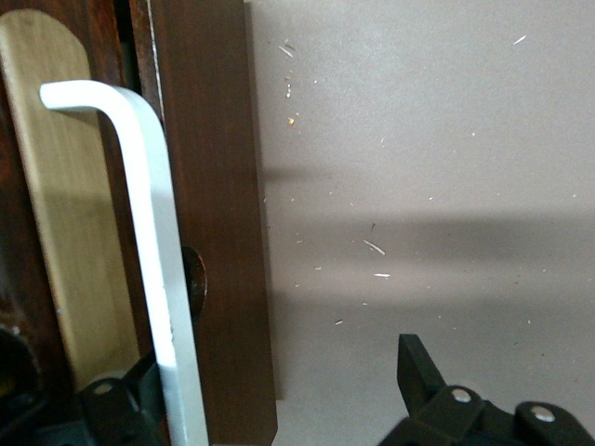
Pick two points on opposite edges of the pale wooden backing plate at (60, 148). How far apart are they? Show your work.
True size: about 2.7 cm
Edges: (31, 203), (109, 186)
Size in the image = sqrt((109 - 31)^2 + (203 - 186)^2) = 80 px
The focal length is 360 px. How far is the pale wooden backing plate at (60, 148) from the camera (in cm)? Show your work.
Depth = focal length * true size / size in the image = 360 * 2.7 / 80 = 12.2 cm
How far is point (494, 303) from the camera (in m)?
0.242
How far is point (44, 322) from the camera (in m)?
0.110
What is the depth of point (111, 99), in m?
0.104
